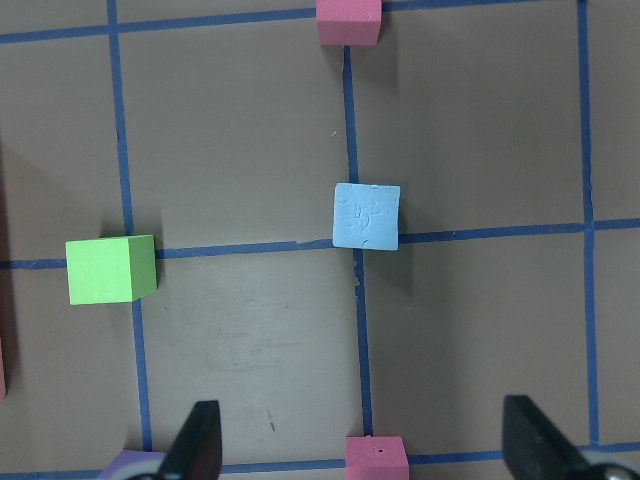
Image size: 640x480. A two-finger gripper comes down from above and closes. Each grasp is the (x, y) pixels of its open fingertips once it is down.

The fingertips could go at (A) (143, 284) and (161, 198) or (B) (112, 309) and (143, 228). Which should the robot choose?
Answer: B

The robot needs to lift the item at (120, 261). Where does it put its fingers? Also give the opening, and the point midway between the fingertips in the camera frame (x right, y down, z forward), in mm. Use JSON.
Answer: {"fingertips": [[108, 227], [121, 308]], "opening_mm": 82, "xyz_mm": [-210, 29, 465]}

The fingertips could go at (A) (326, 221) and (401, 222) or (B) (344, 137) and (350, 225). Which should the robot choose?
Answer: A

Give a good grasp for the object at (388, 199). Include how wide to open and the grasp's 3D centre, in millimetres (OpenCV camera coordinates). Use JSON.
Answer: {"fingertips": [[323, 214], [404, 218]], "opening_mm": 81, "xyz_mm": [39, -22, 458]}

